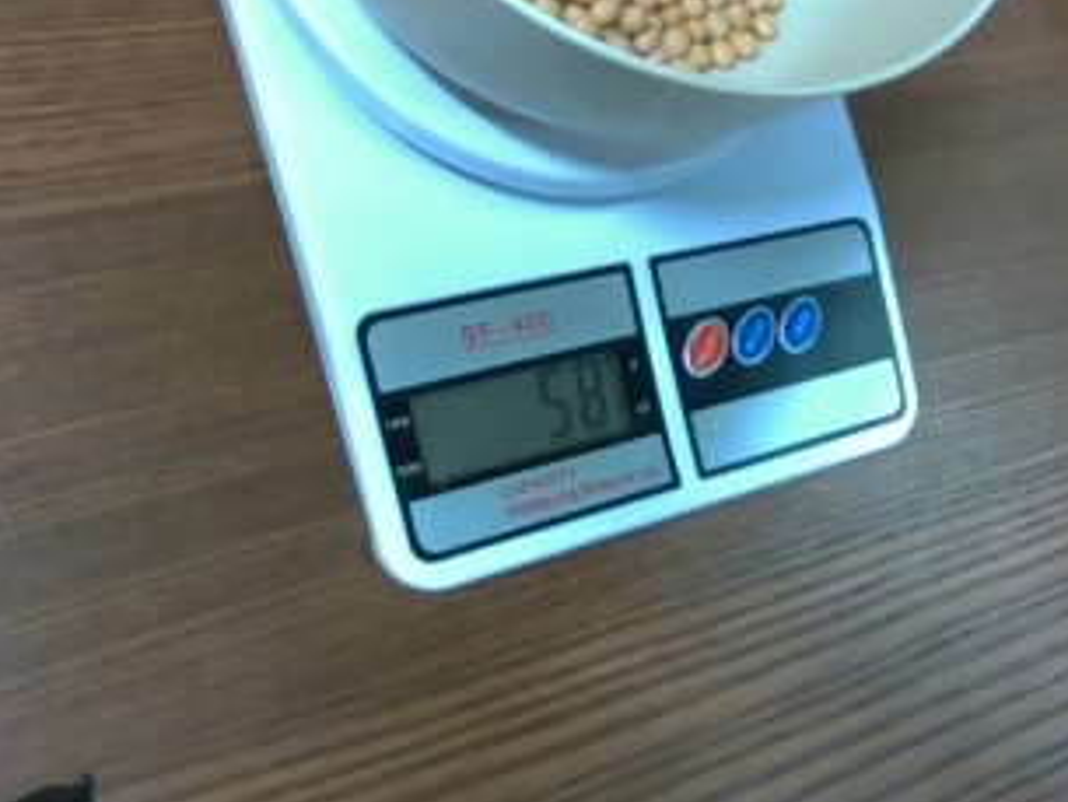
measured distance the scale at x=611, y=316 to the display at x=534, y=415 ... 3.0 centimetres
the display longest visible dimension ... 5.1 centimetres
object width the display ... 2.1 centimetres
